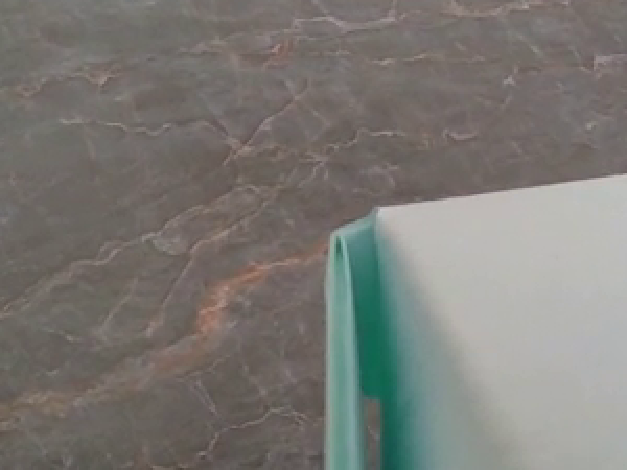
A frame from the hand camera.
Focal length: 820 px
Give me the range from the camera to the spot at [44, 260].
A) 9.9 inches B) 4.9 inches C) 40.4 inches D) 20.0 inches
A
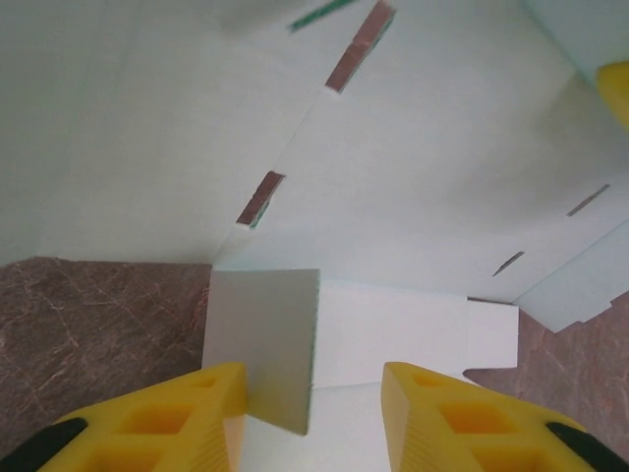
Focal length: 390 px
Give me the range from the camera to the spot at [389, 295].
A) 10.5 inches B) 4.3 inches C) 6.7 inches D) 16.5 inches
C
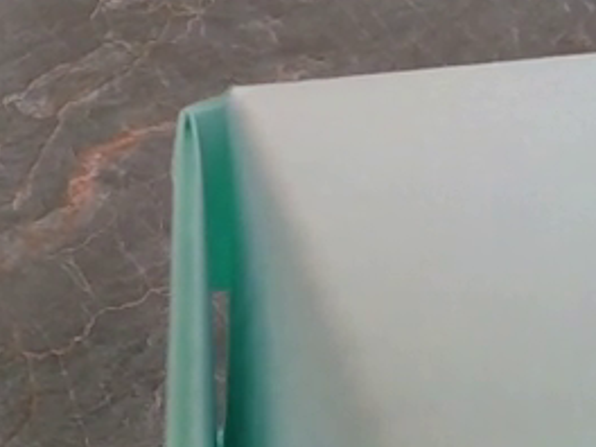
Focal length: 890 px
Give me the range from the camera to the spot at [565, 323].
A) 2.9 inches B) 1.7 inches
A
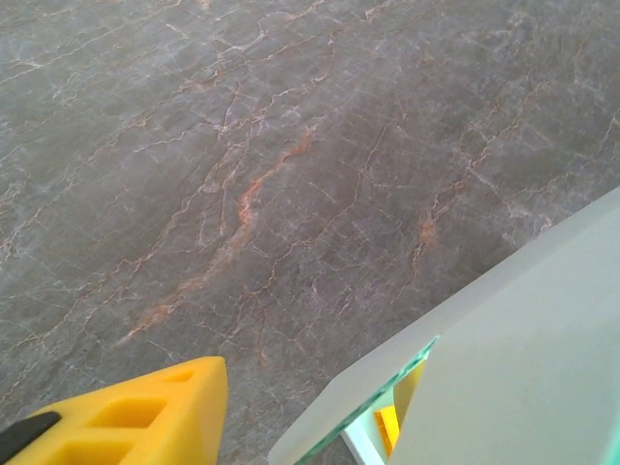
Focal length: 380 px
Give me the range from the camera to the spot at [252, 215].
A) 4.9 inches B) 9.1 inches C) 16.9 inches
B
